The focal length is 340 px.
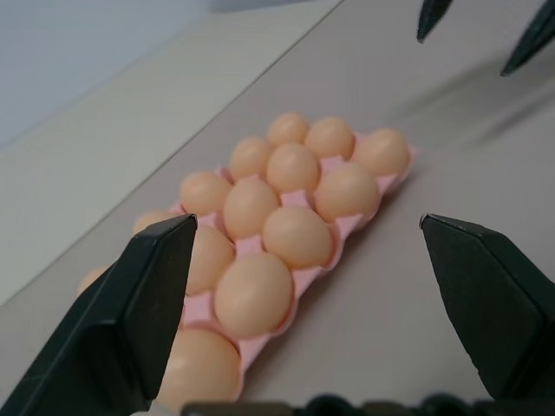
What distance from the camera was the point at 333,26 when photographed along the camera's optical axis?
0.545m

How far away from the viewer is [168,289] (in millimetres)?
77

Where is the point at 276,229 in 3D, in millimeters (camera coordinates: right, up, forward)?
(-1, -11, 198)

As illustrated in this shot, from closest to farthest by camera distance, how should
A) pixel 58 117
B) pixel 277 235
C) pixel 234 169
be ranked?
pixel 277 235 → pixel 234 169 → pixel 58 117

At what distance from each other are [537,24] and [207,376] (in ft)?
0.871

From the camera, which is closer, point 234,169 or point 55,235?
point 234,169

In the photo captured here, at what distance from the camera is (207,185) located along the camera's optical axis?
0.249 metres

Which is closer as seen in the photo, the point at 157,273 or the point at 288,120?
the point at 157,273

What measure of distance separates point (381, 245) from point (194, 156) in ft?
0.740

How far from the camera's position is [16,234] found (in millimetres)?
353

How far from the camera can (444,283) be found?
0.299ft

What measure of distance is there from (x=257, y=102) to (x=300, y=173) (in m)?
0.212

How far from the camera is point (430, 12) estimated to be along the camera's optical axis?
229 mm

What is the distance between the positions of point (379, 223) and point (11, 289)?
31.0 cm

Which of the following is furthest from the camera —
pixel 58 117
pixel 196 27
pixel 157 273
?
pixel 196 27

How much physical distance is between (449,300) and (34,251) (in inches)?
14.21

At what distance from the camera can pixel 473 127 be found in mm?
275

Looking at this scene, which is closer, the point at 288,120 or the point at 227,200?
the point at 227,200

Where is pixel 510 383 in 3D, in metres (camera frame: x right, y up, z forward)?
(0.046, -0.034, 0.066)

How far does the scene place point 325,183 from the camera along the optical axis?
221 mm

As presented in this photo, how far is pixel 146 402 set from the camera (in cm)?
7.0

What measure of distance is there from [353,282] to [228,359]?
3.42 inches

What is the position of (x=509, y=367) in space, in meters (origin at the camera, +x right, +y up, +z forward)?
(0.046, -0.031, 0.066)
